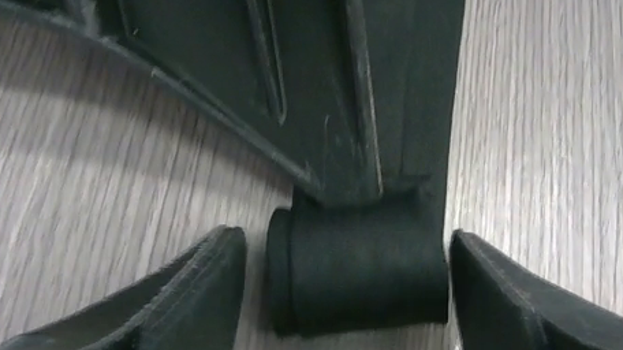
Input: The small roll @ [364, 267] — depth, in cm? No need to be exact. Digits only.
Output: 14
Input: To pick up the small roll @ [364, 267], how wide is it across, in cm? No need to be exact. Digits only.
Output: 3
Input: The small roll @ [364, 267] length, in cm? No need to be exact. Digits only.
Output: 5
